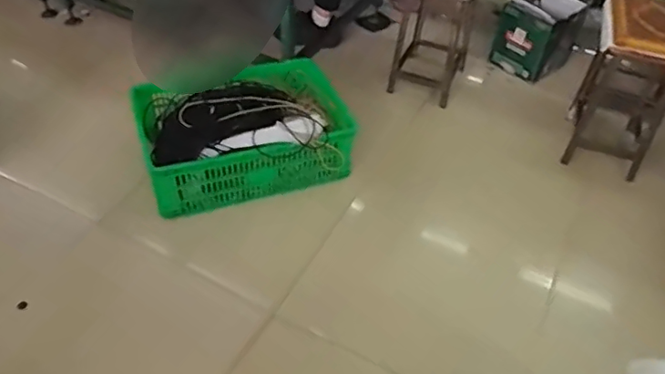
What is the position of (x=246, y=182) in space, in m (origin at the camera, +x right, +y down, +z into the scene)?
(-0.263, -0.013, 1.717)

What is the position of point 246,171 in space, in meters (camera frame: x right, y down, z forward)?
(-0.257, -0.045, 1.677)

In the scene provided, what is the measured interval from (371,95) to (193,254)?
0.932 meters

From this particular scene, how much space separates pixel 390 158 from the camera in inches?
73.88

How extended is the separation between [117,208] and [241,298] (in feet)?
1.604

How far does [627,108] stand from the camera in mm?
2146

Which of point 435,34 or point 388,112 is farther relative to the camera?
point 435,34

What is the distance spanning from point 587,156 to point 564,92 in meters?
0.490

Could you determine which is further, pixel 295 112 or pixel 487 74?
pixel 487 74

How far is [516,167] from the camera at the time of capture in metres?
1.985

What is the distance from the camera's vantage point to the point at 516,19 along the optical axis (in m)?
2.311

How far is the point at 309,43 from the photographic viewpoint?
2.420 meters

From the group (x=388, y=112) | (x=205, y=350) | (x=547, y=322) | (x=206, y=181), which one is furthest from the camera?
(x=388, y=112)

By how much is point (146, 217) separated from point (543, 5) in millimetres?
1931

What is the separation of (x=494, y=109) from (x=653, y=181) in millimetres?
699

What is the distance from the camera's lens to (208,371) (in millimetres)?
1834

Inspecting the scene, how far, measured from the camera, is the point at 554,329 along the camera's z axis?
58.03 inches

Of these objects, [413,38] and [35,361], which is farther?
[413,38]

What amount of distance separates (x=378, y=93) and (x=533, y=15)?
68.6cm

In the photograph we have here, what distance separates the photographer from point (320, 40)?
243.3 centimetres

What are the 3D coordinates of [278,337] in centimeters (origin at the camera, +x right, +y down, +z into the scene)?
(-13.7, 37.8, 142.0)

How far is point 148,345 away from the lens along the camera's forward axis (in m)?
1.793

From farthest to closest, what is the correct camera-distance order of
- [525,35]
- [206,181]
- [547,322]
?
[525,35] > [206,181] > [547,322]
